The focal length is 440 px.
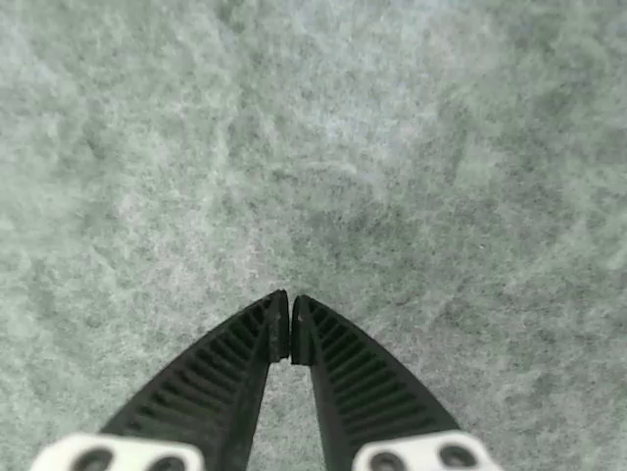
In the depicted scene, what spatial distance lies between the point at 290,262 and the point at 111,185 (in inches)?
2.22

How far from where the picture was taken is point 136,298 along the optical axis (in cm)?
13.7

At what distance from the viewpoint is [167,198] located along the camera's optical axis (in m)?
0.129

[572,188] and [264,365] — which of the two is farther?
[572,188]

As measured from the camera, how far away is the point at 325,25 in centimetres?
11.8

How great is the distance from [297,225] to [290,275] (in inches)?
0.63

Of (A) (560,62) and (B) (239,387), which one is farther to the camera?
(A) (560,62)

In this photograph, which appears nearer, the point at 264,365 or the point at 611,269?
the point at 264,365

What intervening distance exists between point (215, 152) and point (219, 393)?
0.219ft

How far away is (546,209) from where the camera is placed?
13.2cm

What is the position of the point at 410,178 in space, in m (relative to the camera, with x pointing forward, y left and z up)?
(0.129, -0.030, 0.016)

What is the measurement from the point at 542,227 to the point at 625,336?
4.9 cm

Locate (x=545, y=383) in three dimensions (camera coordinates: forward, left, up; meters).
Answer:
(0.147, -0.078, -0.050)

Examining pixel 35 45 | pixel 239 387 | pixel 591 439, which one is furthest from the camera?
pixel 591 439

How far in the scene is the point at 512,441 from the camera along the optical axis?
0.153 metres

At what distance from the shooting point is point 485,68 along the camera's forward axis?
4.78 inches

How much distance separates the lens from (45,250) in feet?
0.434

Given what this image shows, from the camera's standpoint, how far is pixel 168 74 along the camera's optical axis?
120 millimetres

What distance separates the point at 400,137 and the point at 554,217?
0.173 feet

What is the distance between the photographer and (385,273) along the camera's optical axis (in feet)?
0.447

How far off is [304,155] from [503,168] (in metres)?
0.058

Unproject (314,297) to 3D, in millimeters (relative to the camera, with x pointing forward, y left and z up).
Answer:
(138, -2, -21)

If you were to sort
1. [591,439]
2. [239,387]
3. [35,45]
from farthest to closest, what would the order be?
[591,439] > [35,45] > [239,387]
